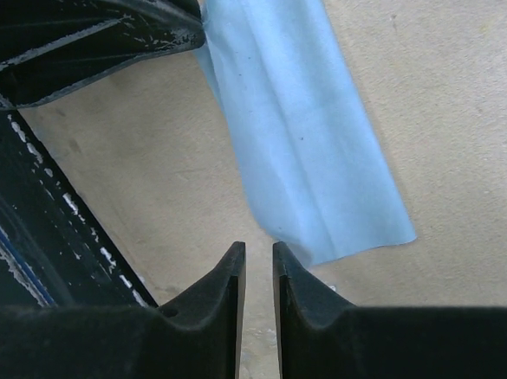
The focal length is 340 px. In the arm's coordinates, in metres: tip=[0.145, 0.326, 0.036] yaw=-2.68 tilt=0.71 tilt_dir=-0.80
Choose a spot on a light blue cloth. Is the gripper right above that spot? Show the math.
Light blue cloth: at (321, 194)
Spot straight below the gripper: (272, 232)
Offset right in the image ≈ 0.025 m
Offset up in the image ≈ 0.021 m
Image right, in the arm's axes = (cos(yaw), sin(yaw)) = (cos(-2.68), sin(-2.68)) = (-0.895, -0.445)
Image up, in the arm's axes = (-sin(yaw), cos(yaw)) = (0.445, -0.895)
Move = offset right × image right + offset up × image up = 0.025 × (-0.895, -0.445) + 0.021 × (0.445, -0.895) = (-0.013, -0.030) m
New position = tip + move = (0.145, 0.326) + (-0.013, -0.030) = (0.132, 0.296) m
Distance to move = √((-0.013)² + (-0.030)²) = 0.033 m
Lined up (within 0.02 m)? 0.033 ≥ 0.02, so no
